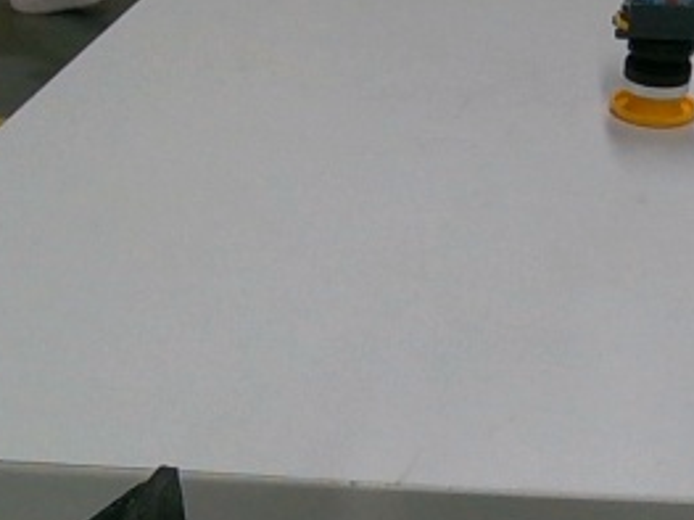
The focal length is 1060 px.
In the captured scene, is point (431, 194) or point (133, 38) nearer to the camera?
point (431, 194)

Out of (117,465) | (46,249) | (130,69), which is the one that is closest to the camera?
(117,465)

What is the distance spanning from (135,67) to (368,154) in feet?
0.514

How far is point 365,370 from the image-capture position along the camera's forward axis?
305mm

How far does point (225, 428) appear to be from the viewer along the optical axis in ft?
0.936

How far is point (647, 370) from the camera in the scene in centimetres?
29.8

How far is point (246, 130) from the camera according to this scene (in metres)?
0.464

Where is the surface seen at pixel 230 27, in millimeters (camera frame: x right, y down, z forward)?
(-61, -126, 595)

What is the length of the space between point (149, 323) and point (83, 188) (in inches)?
4.06

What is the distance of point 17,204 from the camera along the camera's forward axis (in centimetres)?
40.7

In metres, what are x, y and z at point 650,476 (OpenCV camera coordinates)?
(0.077, 0.055, 0.259)

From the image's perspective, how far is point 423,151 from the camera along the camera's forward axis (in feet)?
1.444

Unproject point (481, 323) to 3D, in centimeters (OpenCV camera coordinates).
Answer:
(4.2, 2.0, 32.4)

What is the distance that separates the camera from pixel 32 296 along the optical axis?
350 millimetres

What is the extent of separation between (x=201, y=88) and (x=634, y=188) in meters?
0.214

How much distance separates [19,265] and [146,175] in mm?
76

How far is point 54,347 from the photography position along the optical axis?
324 mm

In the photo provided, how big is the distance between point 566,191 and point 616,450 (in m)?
0.157

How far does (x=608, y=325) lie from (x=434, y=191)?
0.360 ft

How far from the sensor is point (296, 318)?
0.332 metres

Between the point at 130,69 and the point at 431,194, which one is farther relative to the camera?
the point at 130,69

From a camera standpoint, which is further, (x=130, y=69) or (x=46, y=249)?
(x=130, y=69)

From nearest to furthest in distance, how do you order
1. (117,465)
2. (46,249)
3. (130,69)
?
1. (117,465)
2. (46,249)
3. (130,69)
